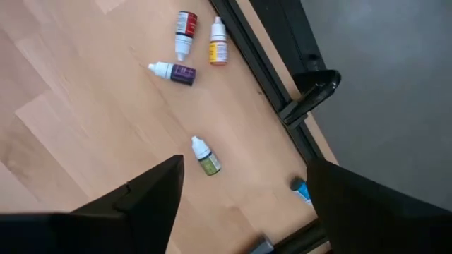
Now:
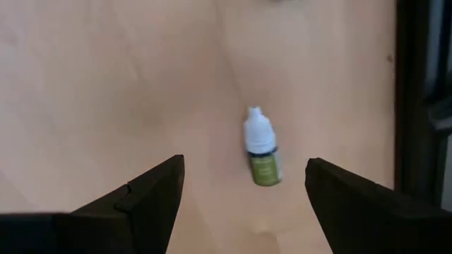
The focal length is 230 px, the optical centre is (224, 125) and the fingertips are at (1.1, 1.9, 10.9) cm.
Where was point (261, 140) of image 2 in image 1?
[200, 151]
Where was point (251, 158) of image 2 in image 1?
[199, 161]
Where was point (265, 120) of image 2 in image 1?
[200, 141]
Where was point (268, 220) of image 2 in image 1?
[229, 197]
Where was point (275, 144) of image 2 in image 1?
[209, 151]
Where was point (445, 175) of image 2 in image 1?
[319, 144]
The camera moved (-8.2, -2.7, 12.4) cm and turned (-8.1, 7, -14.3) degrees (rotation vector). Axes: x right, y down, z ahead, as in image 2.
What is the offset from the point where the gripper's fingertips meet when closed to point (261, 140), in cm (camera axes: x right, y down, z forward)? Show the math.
In image 1: (200, 151)
Lens distortion: small
Without the rotation = (200, 151) rotated by (8.1, -7, 14.3) degrees = (170, 108)
Parallax in x = 170 - 261 = -91 px
Pixels from centre = 170 - 224 = -54 px
Depth = (focal length · move right - pixels from centre · move ahead) / parallax = (230 · (-8.2) - (-54) · 12.4) / (-91) = (-1886 - (-669.6)) / (-91) = -1216.4 / (-91) = 13.4 cm
Right of the camera = (x - centre x) · depth / focal length = (261 - 224) · 13.4 / 230 = 2.2 cm
Down from the camera = (y - centre y) · depth / focal length = (140 - 125) · 13.4 / 230 = 0.9 cm
From the fingertips = (right, down, depth) - fingertips = (2.2, 0.9, 13.4) - (1.1, 1.9, 10.9) = (1.1, -1.0, 2.5) cm
Would closing now pinch that exact spot? no
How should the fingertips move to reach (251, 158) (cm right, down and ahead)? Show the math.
In image 1: (199, 161)
Lens distortion: small
Without the rotation = (199, 161) rotated by (8.1, -7, 14.3) degrees = (166, 118)
Parallax in x = 166 - 251 = -85 px
Pixels from centre = 166 - 224 = -58 px
Depth = (focal length · move right - pixels from centre · move ahead) / parallax = (230 · (-8.2) - (-58) · 12.4) / (-85) = (-1886 - (-719.2)) / (-85) = -1166.8 / (-85) = 13.7 cm
Right of the camera = (x - centre x) · depth / focal length = (251 - 224) · 13.7 / 230 = 1.6 cm
Down from the camera = (y - centre y) · depth / focal length = (158 - 125) · 13.7 / 230 = 2.0 cm
From the fingertips = (right, down, depth) - fingertips = (1.6, 2.0, 13.7) - (1.1, 1.9, 10.9) = (0.5, 0.1, 2.8) cm
Would closing now pinch that exact spot? no
